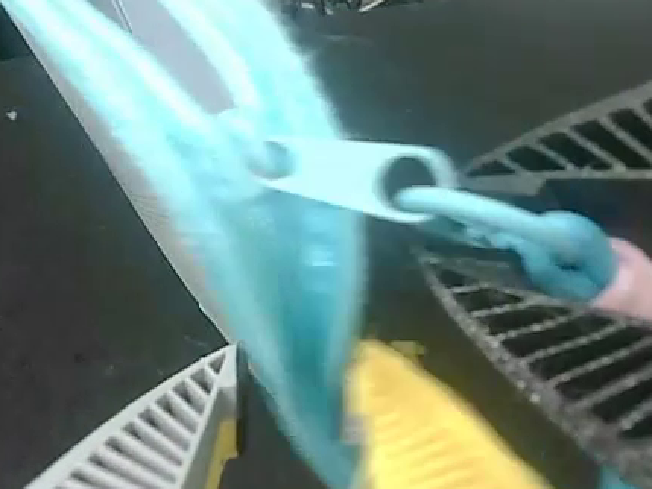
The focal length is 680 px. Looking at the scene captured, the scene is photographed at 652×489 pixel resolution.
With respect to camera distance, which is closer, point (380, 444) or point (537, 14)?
point (380, 444)

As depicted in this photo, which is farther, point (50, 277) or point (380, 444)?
point (50, 277)

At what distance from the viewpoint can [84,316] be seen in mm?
385

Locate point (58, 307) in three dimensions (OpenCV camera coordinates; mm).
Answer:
(-153, 36, 393)

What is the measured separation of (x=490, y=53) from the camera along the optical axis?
521 millimetres

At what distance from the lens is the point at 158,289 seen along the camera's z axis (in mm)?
392

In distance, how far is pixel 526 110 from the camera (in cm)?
46.8

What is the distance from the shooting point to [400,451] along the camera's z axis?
0.321 feet

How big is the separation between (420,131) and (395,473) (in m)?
0.389

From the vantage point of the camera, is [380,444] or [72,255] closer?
[380,444]

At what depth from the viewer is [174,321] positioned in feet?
1.224

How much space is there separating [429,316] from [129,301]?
0.169 m

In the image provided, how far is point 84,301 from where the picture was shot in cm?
39.4

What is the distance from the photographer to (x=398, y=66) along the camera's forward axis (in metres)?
0.526

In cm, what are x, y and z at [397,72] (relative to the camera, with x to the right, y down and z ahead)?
(5.4, -13.0, 51.9)

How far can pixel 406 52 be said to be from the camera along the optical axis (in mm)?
538

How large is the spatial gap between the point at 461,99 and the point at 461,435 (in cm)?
41.1

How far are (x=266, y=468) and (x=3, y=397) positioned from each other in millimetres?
150

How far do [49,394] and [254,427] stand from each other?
0.373 feet

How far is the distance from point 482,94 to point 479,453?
1.381ft

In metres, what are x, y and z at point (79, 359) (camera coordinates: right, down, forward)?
(-0.130, 0.061, 0.364)
